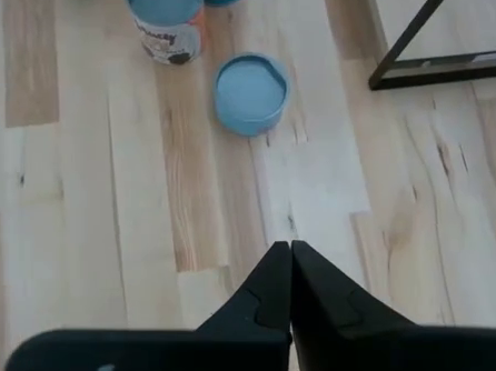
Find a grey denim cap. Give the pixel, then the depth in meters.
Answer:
This photo doesn't show any grey denim cap.
